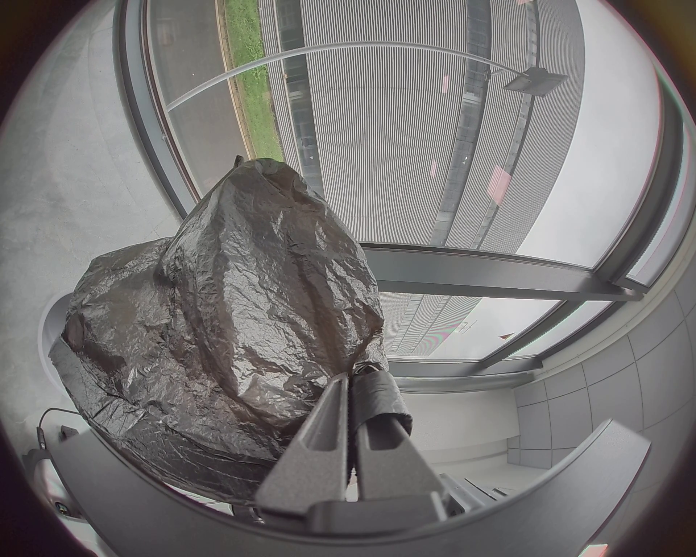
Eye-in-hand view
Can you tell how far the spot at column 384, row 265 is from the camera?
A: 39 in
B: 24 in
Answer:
B
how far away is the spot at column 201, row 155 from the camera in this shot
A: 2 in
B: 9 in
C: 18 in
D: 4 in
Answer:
C
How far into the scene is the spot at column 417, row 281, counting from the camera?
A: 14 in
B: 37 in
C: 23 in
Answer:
C
